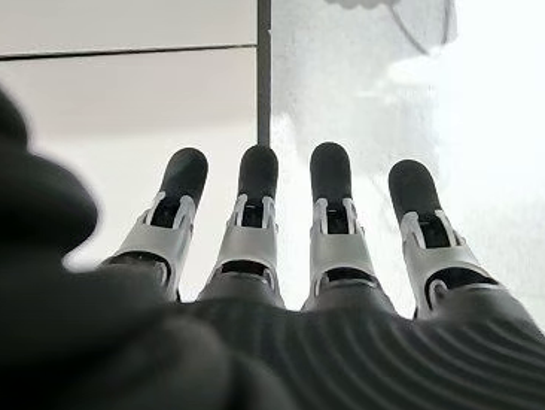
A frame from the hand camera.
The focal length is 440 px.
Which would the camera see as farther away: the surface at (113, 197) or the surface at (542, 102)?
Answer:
In terms of distance to the camera, between the surface at (113, 197) and the surface at (542, 102) the larger belongs to the surface at (542, 102).
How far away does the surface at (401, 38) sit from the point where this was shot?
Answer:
The z-distance from the camera to the surface at (401, 38) is 53.5 centimetres.
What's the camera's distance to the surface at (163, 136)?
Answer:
The surface at (163, 136) lies at roughly 36.1 centimetres from the camera.
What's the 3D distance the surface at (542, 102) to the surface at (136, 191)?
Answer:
The surface at (136, 191) lies at a distance from the surface at (542, 102) of about 44.5 centimetres.
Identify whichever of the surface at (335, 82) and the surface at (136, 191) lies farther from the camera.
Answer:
Comparing the surface at (136, 191) and the surface at (335, 82), the more distant object is the surface at (335, 82).
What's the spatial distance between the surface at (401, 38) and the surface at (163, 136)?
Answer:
The Euclidean distance from the surface at (401, 38) to the surface at (163, 136) measures 33.8 centimetres.
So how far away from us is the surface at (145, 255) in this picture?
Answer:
The depth at the surface at (145, 255) is 9.6 centimetres.
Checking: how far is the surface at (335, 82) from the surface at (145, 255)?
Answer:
Measured in 3D, the distance from the surface at (335, 82) to the surface at (145, 255) is 53.0 centimetres.
